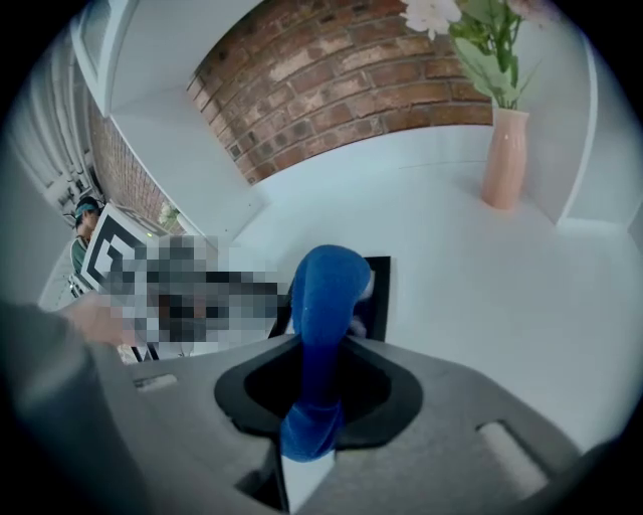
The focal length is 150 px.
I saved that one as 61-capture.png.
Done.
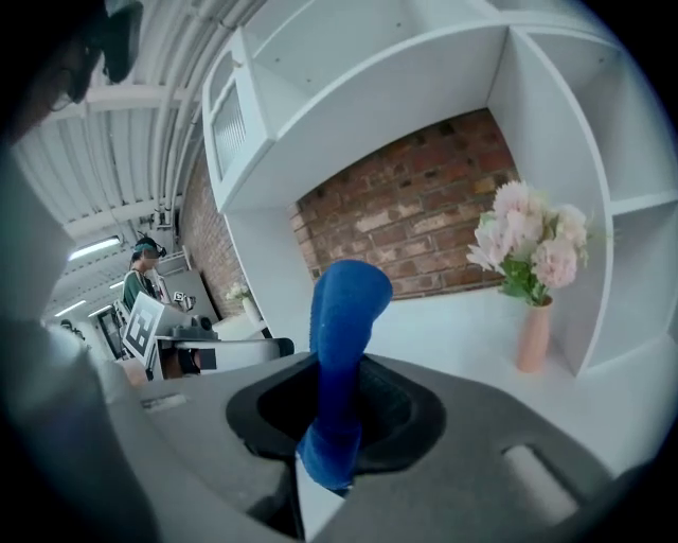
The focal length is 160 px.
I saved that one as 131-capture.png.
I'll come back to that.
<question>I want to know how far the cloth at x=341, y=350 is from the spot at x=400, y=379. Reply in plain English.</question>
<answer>Straight-line distance, the cloth at x=341, y=350 to the spot at x=400, y=379: 1.5 in.</answer>
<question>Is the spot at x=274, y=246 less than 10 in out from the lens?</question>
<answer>Nope.</answer>
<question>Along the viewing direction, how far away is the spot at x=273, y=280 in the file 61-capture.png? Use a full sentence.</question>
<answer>Along the camera's viewing axis, the spot at x=273, y=280 in the file 61-capture.png is 8.8 in out.</answer>
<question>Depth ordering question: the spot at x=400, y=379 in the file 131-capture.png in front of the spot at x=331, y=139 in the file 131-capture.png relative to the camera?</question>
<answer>Yep.</answer>
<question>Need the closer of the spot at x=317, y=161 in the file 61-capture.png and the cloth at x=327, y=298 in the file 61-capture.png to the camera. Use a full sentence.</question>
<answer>Between the cloth at x=327, y=298 in the file 61-capture.png and the spot at x=317, y=161 in the file 61-capture.png, the nearer to the camera turns out to be the cloth at x=327, y=298 in the file 61-capture.png.</answer>
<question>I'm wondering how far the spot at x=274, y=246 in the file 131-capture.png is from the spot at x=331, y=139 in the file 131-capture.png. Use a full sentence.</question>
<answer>The straight-line distance between the spot at x=331, y=139 in the file 131-capture.png and the spot at x=274, y=246 in the file 131-capture.png is 14.8 in.</answer>
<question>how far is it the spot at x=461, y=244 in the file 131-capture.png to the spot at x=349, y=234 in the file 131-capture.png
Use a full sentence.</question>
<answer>The distance of the spot at x=461, y=244 in the file 131-capture.png from the spot at x=349, y=234 in the file 131-capture.png is about 14.4 in.</answer>
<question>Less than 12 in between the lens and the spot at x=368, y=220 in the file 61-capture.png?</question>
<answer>Yep.</answer>
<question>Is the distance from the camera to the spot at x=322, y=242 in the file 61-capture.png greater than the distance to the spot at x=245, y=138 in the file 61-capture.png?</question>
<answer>Nope.</answer>
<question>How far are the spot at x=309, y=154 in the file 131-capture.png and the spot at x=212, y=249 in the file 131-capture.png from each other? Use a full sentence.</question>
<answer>The spot at x=212, y=249 in the file 131-capture.png lies at a distance from the spot at x=309, y=154 in the file 131-capture.png of about 65.5 in.</answer>
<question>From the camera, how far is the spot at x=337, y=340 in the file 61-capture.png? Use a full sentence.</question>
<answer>By my estimate, the spot at x=337, y=340 in the file 61-capture.png is 3.6 in from the camera.</answer>
